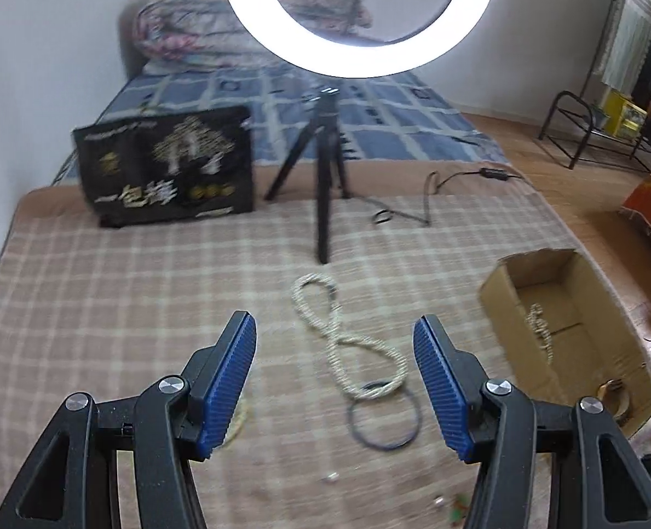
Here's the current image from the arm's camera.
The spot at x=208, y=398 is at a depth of 0.07m.
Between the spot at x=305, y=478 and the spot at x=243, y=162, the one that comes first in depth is the spot at x=305, y=478.
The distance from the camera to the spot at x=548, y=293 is 0.40m.
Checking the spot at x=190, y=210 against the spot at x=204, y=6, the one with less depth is the spot at x=190, y=210.
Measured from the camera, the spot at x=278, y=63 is 0.93m away.
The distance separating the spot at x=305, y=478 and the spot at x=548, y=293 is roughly 0.39m.
